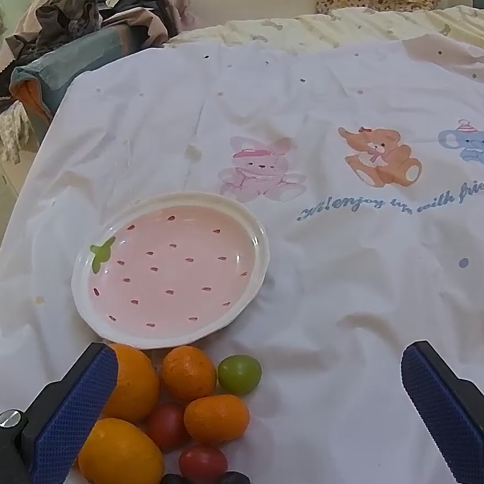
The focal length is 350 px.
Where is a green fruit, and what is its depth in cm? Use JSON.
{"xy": [239, 374], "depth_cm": 23.9}
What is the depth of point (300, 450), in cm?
19.7
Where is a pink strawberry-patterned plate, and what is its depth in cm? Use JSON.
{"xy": [90, 300], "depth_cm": 29.8}
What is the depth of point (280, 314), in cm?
28.8
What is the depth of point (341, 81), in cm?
59.7
